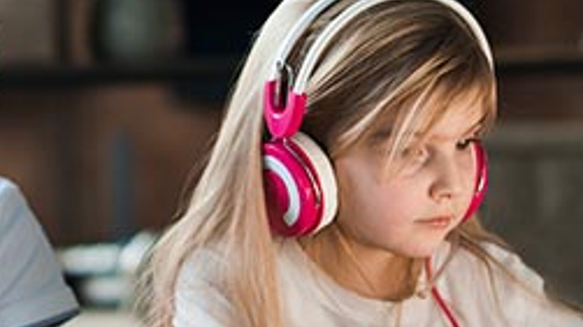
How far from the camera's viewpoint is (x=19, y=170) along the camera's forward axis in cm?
538

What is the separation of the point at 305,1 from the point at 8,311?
38 centimetres

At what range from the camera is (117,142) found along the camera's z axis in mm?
5220

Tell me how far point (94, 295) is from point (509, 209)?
89 centimetres

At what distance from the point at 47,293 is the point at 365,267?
0.28 m

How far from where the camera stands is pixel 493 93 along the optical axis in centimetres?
142

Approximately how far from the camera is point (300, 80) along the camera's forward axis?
137 centimetres

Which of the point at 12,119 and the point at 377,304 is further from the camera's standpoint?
the point at 12,119

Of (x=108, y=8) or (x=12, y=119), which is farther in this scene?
(x=12, y=119)

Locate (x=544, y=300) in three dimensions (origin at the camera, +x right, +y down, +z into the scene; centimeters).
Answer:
(22, 12, 152)

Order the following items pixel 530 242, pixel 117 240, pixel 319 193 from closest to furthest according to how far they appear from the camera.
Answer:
pixel 319 193 → pixel 530 242 → pixel 117 240

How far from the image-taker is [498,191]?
2.53 metres

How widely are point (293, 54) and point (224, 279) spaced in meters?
0.19

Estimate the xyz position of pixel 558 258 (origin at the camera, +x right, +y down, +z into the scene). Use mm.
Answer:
(392, 140, 2556)

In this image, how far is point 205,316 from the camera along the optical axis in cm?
135

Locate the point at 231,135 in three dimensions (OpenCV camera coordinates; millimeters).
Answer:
(-50, -23, 1440)

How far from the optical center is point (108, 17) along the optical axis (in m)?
2.73

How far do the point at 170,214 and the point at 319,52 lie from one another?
4.30 meters

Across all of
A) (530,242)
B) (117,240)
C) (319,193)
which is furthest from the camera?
(117,240)

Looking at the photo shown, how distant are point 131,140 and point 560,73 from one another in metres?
3.05

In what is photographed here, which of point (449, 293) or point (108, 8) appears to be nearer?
point (449, 293)

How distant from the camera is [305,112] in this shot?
55.0 inches

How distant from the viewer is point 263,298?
1398mm
